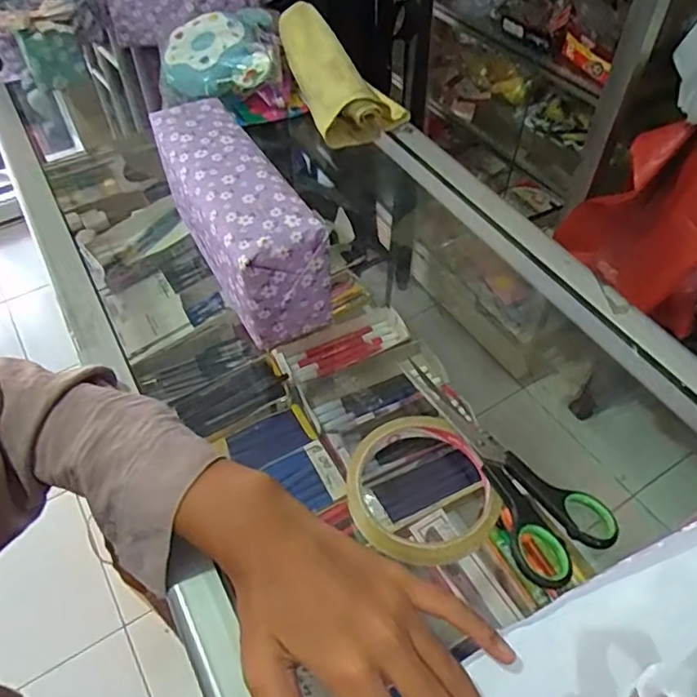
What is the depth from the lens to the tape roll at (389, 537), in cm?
34.5
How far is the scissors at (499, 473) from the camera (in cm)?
35.1
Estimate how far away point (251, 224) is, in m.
0.407
